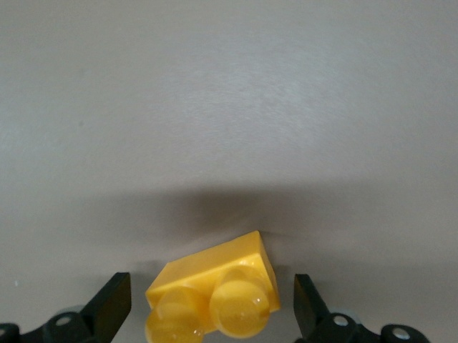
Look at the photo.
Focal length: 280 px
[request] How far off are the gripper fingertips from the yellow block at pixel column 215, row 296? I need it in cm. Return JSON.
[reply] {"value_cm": 4.6}
